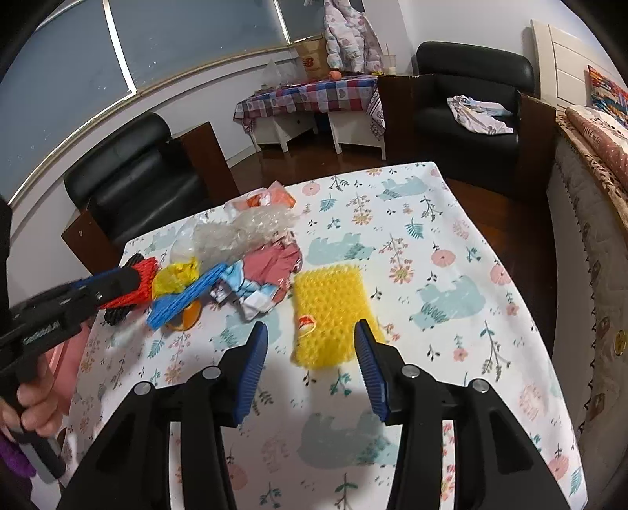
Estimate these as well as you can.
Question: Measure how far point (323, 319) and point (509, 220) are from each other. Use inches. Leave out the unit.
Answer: 42.4

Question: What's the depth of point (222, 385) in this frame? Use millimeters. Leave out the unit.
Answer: 72

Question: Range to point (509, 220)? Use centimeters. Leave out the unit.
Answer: 78.2

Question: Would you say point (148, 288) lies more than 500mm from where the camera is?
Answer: No.

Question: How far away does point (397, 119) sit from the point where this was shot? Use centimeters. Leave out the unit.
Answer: 102.9

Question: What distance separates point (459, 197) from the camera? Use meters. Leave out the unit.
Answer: 0.949

